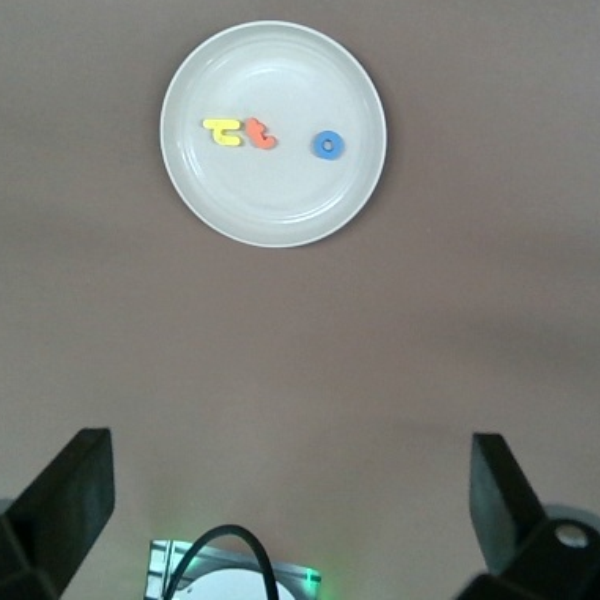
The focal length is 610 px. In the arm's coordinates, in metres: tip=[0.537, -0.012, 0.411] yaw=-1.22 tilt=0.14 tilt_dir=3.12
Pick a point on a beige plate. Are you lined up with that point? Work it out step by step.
Beige plate: pixel (287, 208)
Where the gripper would land: (344, 180)
Gap right in the image ~ -0.053 m
Gap up in the image ~ -0.028 m
Image right, in the arm's axes = (cos(yaw), sin(yaw)) = (cos(-1.22), sin(-1.22)) = (0.344, -0.939)
Image up, in the arm's axes = (-sin(yaw), cos(yaw)) = (0.939, 0.344)
Move = gap right * image right + gap up * image up = -0.053 * (0.344, -0.939) + (-0.028) * (0.939, 0.344) = (-0.045, 0.040) m
New position = tip + move = (0.537, -0.012) + (-0.045, 0.040) = (0.492, 0.028) m
Distance to move = sqrt((-0.045)**2 + 0.040**2) = 0.060 m
Lined up (within 0.02 m)? 0.060 >= 0.02, so no
